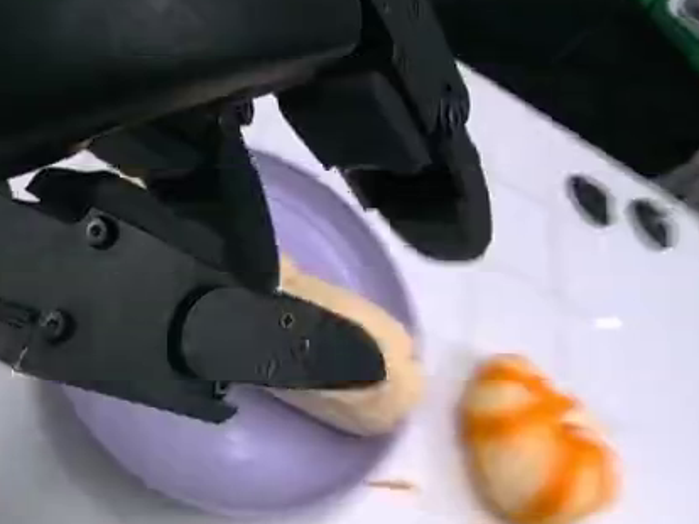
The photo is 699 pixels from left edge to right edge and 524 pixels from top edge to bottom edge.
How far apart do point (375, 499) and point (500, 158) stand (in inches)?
12.13

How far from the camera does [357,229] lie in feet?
1.278

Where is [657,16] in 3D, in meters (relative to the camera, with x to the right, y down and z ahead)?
(0.356, -0.285, 0.737)

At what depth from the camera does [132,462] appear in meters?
0.260

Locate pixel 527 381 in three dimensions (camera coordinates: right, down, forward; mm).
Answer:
(104, 69, 390)

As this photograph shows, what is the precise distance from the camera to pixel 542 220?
20.58 inches

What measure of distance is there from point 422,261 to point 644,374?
20.0 centimetres

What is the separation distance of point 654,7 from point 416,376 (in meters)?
0.628

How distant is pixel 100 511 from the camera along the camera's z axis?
266 millimetres

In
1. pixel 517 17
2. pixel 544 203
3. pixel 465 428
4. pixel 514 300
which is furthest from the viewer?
pixel 517 17

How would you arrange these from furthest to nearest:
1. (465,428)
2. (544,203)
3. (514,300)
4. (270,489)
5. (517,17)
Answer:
1. (517,17)
2. (544,203)
3. (514,300)
4. (465,428)
5. (270,489)

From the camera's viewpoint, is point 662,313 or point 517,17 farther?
point 517,17

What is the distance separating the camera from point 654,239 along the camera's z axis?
597mm

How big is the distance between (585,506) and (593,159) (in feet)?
1.199

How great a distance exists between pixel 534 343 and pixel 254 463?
0.725 feet

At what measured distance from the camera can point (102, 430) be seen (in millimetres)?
261

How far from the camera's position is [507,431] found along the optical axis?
36.4 cm

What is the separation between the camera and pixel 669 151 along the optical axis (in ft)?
2.736

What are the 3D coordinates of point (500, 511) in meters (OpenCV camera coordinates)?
(0.080, 0.132, 0.357)

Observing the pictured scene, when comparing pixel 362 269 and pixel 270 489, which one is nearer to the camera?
pixel 270 489

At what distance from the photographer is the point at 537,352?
1.453 feet

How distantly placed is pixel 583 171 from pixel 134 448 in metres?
0.469
